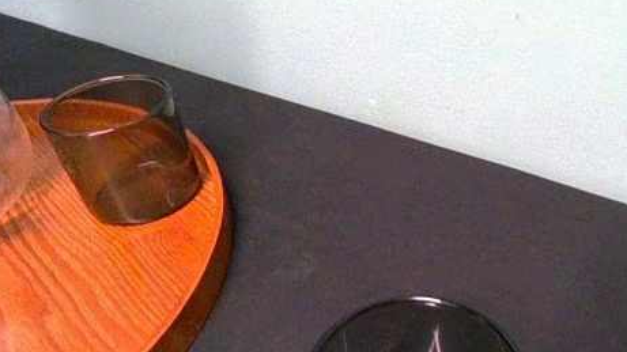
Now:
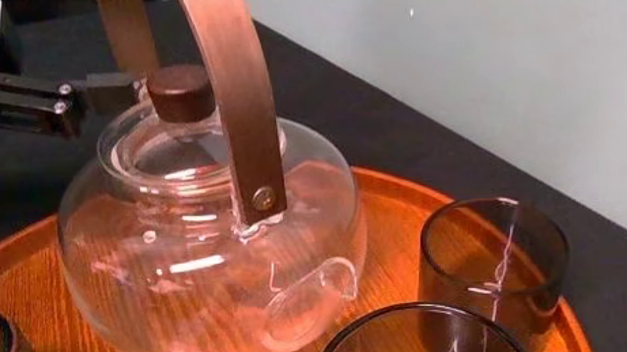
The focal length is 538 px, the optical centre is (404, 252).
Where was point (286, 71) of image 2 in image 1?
[1, 47]
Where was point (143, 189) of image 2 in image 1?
out of view
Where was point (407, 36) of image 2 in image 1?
out of view
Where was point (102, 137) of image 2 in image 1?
out of view
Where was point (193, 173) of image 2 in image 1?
out of view
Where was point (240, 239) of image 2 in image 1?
out of view
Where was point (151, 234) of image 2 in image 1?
out of view
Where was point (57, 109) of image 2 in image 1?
out of view
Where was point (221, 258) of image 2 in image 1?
out of view
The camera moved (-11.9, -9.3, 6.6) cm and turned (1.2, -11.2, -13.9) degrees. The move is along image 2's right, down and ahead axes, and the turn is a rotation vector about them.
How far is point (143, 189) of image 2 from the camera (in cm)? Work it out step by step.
Match in image 1: out of view, so can't triangulate
Estimated depth ~ 21.5 cm
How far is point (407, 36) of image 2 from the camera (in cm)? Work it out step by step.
Match in image 1: out of view, so can't triangulate
Estimated depth ~ 46.8 cm
